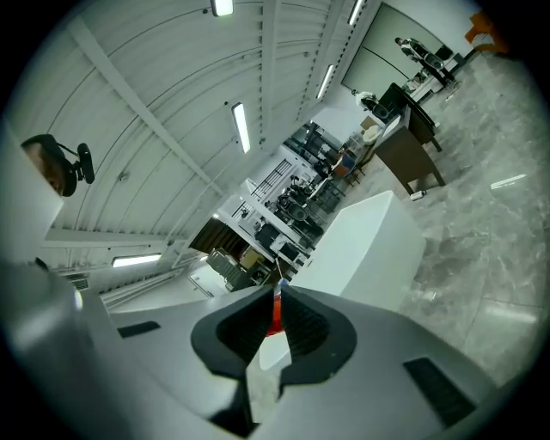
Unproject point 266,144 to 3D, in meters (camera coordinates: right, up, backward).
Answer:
(-0.310, 2.297, -3.539)

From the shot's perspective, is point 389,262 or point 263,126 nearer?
point 389,262

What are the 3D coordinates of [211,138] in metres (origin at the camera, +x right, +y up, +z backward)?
(-1.154, 1.463, -1.920)

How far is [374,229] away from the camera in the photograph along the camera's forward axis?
683 millimetres

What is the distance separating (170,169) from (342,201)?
395.9 centimetres

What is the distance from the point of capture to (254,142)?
3.062 m

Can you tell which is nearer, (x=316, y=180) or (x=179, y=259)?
(x=179, y=259)

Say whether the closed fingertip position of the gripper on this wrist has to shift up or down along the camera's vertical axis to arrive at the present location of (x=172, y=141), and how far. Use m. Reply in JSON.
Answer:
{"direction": "up", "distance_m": 1.058}

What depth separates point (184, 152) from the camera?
1.486m

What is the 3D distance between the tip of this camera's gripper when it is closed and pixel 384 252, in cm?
84.3

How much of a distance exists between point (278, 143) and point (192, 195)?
2.851 meters

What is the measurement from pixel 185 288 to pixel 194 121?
457.9 centimetres

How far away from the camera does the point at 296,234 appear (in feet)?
11.312

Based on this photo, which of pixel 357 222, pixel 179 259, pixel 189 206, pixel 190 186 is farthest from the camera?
pixel 179 259

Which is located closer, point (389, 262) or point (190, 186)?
point (389, 262)

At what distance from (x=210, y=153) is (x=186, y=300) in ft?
13.512

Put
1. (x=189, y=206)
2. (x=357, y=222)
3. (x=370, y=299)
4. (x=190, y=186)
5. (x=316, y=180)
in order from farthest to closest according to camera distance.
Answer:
(x=316, y=180) → (x=189, y=206) → (x=190, y=186) → (x=357, y=222) → (x=370, y=299)

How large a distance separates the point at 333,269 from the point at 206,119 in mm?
2494

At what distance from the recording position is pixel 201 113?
1377 mm

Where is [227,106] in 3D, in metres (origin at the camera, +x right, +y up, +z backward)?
(-0.816, 1.877, -1.634)

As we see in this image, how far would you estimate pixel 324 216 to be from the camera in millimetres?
3748

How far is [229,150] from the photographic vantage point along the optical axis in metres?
2.555

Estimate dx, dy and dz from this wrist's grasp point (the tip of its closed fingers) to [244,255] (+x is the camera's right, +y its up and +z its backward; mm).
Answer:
(-891, -885, -3332)

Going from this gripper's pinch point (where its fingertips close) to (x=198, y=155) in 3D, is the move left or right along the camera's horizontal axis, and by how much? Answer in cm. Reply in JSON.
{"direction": "left", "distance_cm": 139.5}

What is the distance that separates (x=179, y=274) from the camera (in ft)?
12.194

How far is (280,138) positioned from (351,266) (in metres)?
4.093

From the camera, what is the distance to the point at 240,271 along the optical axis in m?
3.498
